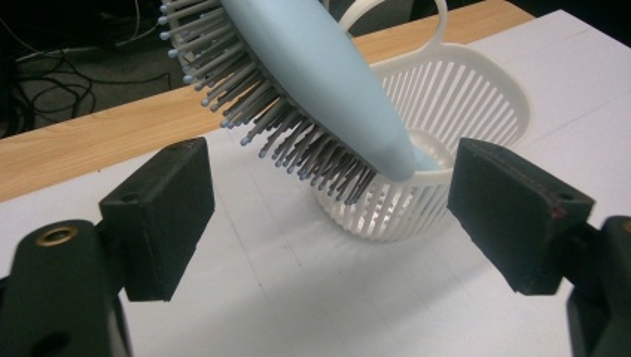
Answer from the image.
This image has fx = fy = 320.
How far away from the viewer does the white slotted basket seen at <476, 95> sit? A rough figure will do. 0.24 meters
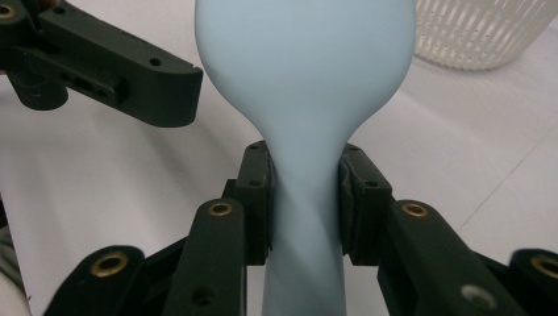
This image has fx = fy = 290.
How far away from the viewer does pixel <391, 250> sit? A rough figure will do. 0.07 meters
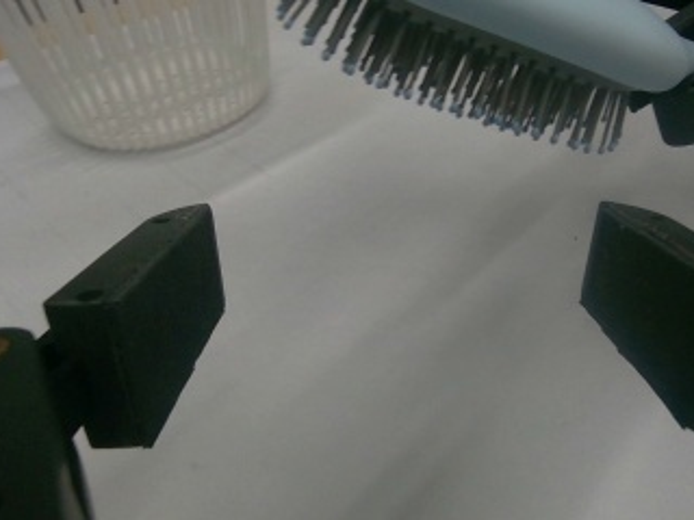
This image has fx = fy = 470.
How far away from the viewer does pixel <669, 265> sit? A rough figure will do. 0.07 meters
